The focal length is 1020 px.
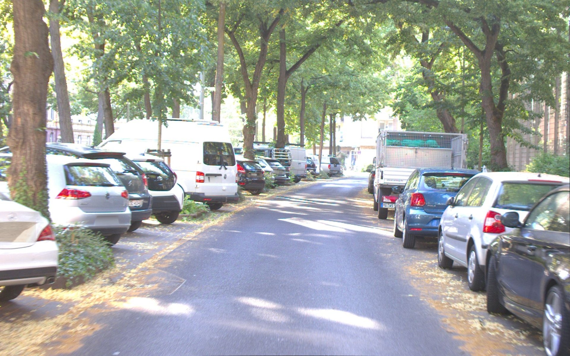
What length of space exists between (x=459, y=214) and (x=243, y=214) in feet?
44.7

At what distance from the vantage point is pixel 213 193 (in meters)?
27.1

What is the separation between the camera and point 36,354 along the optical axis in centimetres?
817

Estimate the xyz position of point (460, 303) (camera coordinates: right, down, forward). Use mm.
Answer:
(1990, 1441, 11381)

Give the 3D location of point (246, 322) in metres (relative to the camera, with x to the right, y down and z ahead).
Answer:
(-0.35, 1.41, 9.72)

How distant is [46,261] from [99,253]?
3672 mm

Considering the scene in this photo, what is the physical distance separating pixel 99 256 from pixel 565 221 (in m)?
6.62

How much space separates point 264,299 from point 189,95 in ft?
47.6

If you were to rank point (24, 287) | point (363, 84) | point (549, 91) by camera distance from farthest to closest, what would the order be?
point (363, 84) > point (549, 91) > point (24, 287)

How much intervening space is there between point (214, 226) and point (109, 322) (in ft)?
42.9

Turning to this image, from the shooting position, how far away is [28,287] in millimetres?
9514

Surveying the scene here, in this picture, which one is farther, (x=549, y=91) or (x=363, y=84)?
(x=363, y=84)

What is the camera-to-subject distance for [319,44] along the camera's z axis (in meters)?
55.0

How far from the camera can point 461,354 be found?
27.2 ft

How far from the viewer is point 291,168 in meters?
49.3

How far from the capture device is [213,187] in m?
27.1

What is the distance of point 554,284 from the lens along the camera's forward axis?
795 cm

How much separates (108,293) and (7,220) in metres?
2.63

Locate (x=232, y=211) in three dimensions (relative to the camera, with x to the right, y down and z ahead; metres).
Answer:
(-1.44, 1.05, 28.70)

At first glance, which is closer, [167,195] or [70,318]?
[70,318]

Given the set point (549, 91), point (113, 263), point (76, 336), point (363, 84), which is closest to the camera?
point (76, 336)

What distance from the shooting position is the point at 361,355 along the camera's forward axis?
8170 millimetres
